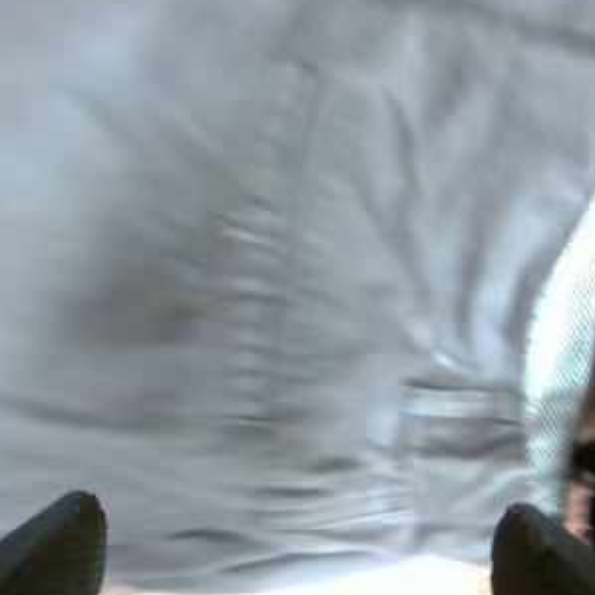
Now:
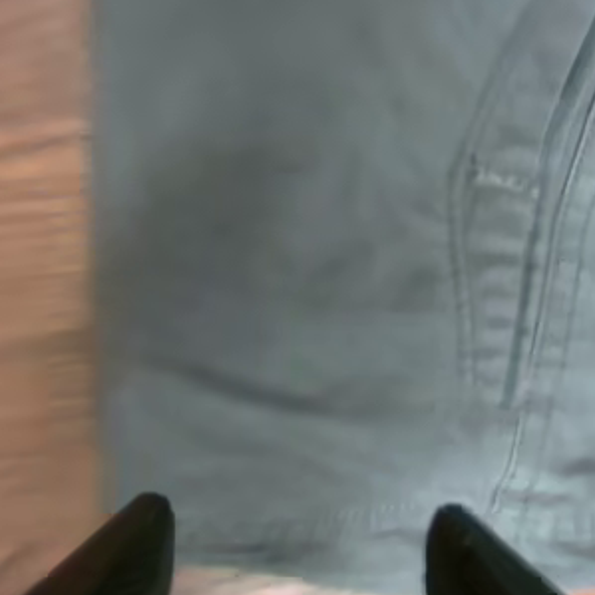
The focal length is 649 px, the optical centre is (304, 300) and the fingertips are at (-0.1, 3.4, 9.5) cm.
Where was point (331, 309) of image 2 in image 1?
[115, 342]
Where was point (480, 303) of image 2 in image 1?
[234, 333]
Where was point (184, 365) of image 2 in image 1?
[3, 396]
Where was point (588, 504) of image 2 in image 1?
[340, 496]
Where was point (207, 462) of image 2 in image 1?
[33, 480]
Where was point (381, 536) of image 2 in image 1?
[176, 535]
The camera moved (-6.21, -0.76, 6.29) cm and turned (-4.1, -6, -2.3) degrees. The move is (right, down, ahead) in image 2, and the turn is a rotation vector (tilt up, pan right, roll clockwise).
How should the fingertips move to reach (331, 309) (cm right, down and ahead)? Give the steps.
Same point in image 1: (115, 342)
Lens distortion: small
Without the rotation = (115, 342) rotated by (4.1, 6, 2.3) degrees = (186, 289)
Disparity in x = 186 - 331 = -145 px
Pixels from centre = 186 - 304 = -118 px
Depth = (focal length · move right - pixels from centre · move ahead) / disparity = (649 · (-6.21) - (-118) · 6.29) / (-145) = (-4030.29 - (-742.22)) / (-145) = -3288.07 / (-145) = 22.7 cm
Right of the camera = (x - centre x) · depth / focal length = (331 - 304) · 22.7 / 649 = 0.9 cm
Down from the camera = (y - centre y) · depth / focal length = (309 - 300) · 22.7 / 649 = 0.3 cm
From the fingertips = (right, down, depth) - fingertips = (0.9, 0.3, 22.7) - (-0.1, 3.4, 9.5) = (1.0, -3.1, 13.2) cm
Is that point where the fingertips would close? no
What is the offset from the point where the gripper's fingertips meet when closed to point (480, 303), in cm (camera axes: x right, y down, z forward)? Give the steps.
Same point in image 1: (234, 333)
Lens distortion: small
Without the rotation = (234, 333) rotated by (4.1, 6, 2.3) degrees = (302, 285)
Disparity in x = 302 - 480 = -178 px
Pixels from centre = 302 - 304 = -2 px
Depth = (focal length · move right - pixels from centre · move ahead) / disparity = (649 · (-6.21) - (-2) · 6.29) / (-178) = (-4030.29 - (-12.58)) / (-178) = -4017.71 / (-178) = 22.6 cm
Right of the camera = (x - centre x) · depth / focal length = (480 - 304) · 22.6 / 649 = 6.1 cm
Down from the camera = (y - centre y) · depth / focal length = (303 - 300) · 22.6 / 649 = 0.1 cm
From the fingertips = (right, down, depth) - fingertips = (6.1, 0.1, 22.6) - (-0.1, 3.4, 9.5) = (6.2, -3.3, 13.1) cm
Is that point where the fingertips would close? no
